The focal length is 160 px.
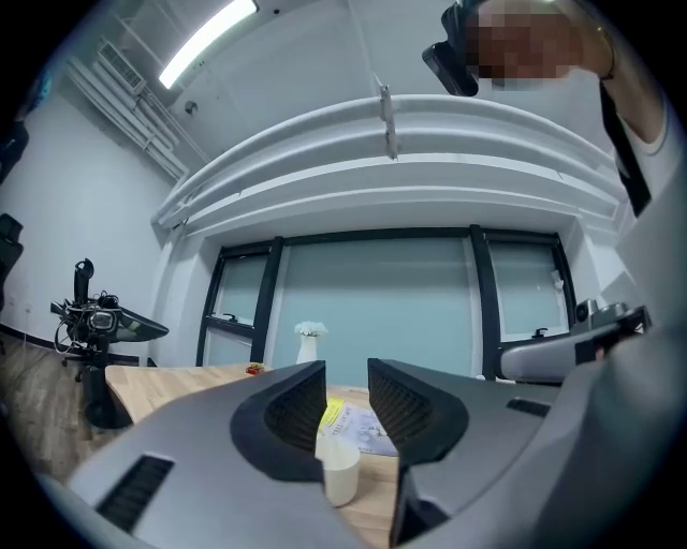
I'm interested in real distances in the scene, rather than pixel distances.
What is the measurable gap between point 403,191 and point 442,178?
0.966 ft

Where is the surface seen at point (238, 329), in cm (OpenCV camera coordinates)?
(-100.1, 49.2, 129.0)

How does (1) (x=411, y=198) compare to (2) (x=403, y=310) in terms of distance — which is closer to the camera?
(1) (x=411, y=198)

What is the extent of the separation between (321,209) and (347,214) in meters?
0.18

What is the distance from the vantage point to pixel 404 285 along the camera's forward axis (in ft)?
3.55

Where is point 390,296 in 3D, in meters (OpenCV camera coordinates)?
(0.293, 0.138, 1.083)

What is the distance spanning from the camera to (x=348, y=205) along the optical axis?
1.01 meters

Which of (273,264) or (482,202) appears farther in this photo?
(273,264)

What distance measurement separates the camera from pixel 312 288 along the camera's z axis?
125.8 centimetres

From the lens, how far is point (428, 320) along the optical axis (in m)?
0.96

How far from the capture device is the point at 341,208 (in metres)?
1.03

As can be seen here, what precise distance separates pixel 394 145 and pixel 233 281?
187.5 cm

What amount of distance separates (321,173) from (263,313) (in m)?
1.16

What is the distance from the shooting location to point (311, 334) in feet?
2.04

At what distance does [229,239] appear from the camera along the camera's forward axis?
1.52 meters

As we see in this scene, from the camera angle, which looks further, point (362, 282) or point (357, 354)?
point (362, 282)

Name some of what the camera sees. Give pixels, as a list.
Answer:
- cup [341,473]

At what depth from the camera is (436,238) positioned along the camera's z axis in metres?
1.13
